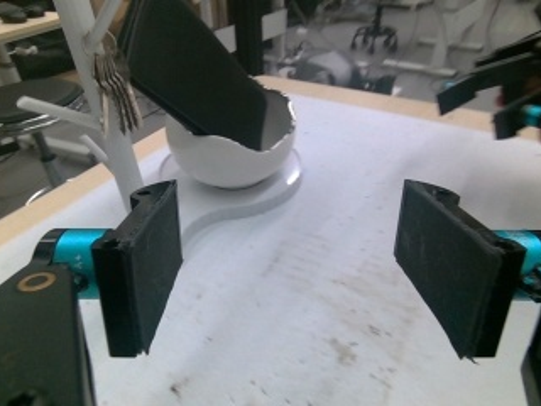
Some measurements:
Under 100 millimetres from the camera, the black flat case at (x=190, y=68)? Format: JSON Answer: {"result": false}
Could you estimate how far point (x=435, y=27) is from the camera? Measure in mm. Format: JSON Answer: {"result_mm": 2936}
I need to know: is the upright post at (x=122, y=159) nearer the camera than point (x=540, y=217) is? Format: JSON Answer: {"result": true}
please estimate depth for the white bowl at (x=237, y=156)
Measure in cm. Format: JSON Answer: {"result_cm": 34.0}
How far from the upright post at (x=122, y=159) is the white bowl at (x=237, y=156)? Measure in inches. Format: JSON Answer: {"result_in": 4.2}
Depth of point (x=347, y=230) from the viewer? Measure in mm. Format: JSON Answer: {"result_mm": 360}
